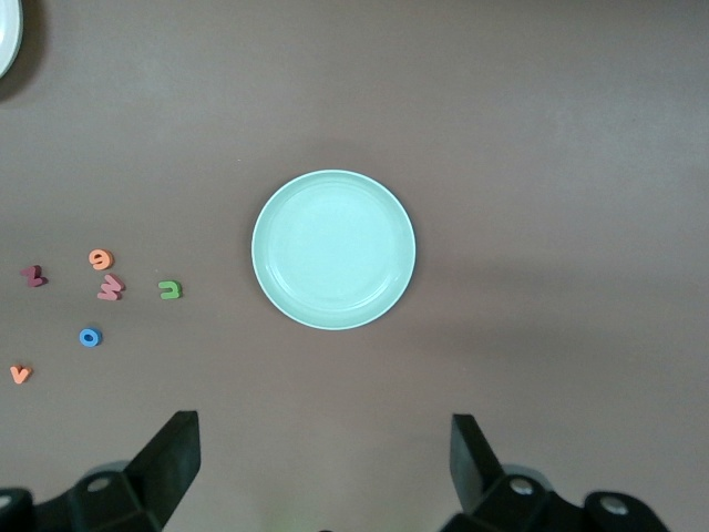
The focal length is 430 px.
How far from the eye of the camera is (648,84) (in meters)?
0.50

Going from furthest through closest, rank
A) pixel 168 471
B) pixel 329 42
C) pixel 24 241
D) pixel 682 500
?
pixel 682 500
pixel 24 241
pixel 329 42
pixel 168 471

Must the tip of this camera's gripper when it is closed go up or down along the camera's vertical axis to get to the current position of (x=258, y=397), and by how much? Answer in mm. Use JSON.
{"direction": "down", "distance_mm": 120}

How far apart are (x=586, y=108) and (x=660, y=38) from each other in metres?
0.11

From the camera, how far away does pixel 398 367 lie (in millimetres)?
585

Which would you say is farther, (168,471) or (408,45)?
(408,45)

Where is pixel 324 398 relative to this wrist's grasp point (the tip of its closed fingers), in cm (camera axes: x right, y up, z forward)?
(-3.5, -12.2, 43.1)

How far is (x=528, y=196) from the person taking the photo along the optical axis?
1.749 feet

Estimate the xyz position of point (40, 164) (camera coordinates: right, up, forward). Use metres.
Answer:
(-0.387, 0.126, 0.519)

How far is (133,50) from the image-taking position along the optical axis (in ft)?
1.61

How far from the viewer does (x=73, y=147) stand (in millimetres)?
515

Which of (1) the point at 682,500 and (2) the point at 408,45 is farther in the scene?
(1) the point at 682,500

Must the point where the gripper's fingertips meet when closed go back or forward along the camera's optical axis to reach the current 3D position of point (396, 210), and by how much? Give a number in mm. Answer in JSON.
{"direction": "forward", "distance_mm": 351}

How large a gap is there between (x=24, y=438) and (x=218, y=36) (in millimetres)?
611

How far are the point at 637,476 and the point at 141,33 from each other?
888 mm

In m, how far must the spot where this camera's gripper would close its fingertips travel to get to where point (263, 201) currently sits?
0.41

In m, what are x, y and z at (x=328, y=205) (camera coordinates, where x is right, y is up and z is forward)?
(-0.035, 0.076, 0.527)

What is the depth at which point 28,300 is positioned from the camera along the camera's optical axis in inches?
22.01

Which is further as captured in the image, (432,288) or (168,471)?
(432,288)

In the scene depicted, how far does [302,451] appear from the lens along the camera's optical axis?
2.017 feet

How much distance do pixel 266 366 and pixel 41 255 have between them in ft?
1.05

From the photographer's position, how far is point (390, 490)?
2.071 feet

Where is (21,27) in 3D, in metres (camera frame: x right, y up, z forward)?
(-0.371, 0.266, 0.472)

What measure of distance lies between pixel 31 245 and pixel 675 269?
833 millimetres

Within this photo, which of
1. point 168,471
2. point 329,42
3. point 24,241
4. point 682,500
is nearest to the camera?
point 168,471

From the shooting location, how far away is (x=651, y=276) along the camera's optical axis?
0.56 m

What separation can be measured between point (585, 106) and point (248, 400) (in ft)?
1.89
